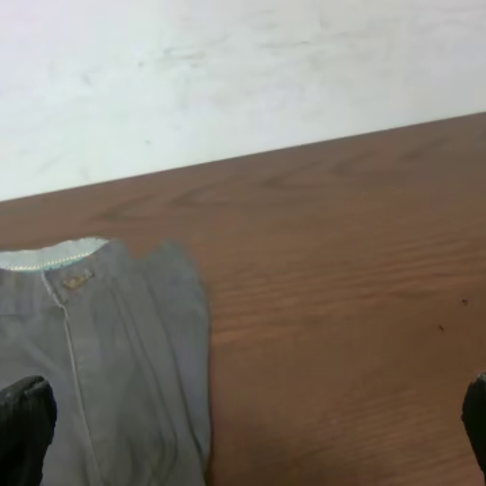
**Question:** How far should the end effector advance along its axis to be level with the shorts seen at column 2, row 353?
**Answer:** 0.151 metres

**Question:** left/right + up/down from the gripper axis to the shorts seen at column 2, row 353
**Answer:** 0.168 metres to the left, 0.117 metres down

